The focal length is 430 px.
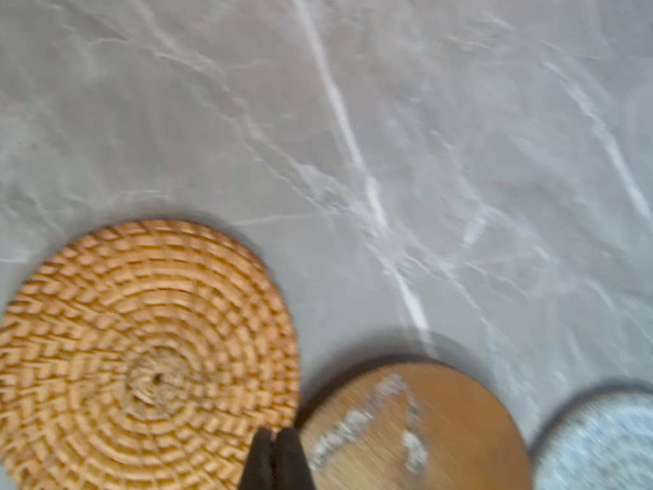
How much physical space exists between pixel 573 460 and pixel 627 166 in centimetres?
12.5

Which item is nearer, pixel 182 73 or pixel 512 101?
pixel 182 73

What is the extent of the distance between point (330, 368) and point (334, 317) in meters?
0.019

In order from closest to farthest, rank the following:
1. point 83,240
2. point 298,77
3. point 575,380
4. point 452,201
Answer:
1. point 83,240
2. point 298,77
3. point 452,201
4. point 575,380

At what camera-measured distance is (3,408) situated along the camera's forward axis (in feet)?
0.447

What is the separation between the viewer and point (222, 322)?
155 mm

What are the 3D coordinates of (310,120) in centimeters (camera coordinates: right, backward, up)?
(-0.7, -16.7, 4.6)

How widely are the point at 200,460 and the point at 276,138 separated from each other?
114mm

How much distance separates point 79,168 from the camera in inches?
5.62

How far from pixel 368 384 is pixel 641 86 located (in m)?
0.183

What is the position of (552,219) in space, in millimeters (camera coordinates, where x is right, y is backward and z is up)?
(98, -204, 12)

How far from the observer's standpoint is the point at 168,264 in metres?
0.149

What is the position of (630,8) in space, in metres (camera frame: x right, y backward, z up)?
(0.141, -0.212, 0.105)

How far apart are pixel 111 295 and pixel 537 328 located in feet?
0.582

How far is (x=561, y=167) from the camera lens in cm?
20.4

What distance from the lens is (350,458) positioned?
0.168 m

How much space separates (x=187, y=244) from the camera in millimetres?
149

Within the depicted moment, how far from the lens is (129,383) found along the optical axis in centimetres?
14.8

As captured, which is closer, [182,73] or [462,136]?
[182,73]

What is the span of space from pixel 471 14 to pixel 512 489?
0.184 metres

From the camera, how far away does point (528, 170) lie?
0.653ft

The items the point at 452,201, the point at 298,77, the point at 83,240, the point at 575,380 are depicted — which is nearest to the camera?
the point at 83,240
